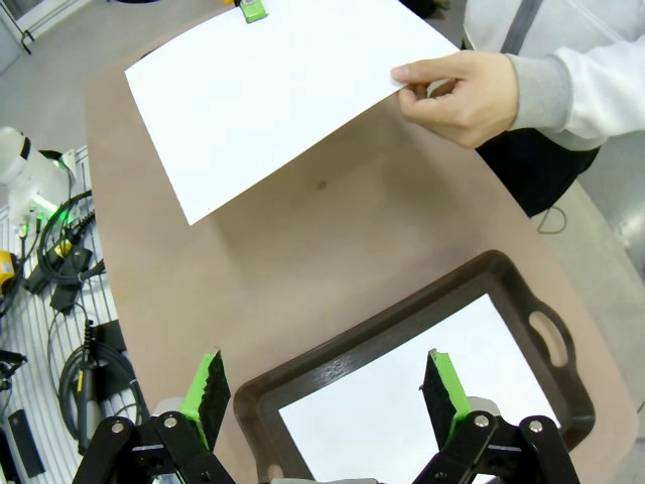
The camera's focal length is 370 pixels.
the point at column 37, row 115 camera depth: 1.96 metres
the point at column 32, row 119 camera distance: 1.95 metres
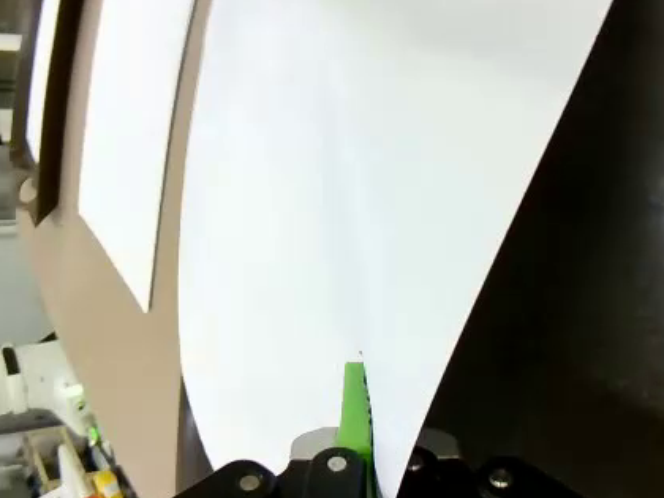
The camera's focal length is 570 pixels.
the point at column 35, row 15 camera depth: 0.72 metres
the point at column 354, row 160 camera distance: 0.17 metres
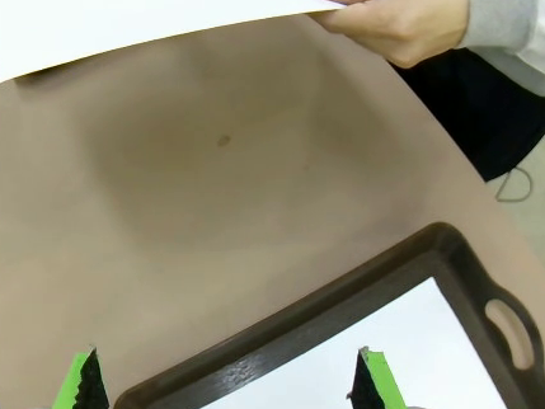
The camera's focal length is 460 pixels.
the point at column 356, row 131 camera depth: 0.53 metres
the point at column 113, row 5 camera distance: 0.31 metres
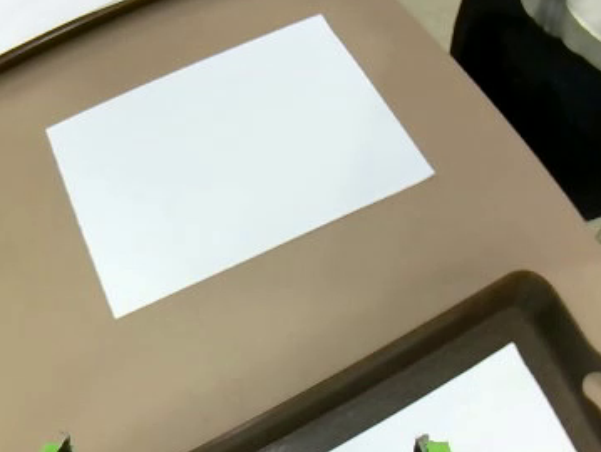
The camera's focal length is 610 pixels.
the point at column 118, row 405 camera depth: 0.43 metres
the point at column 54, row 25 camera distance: 0.59 metres
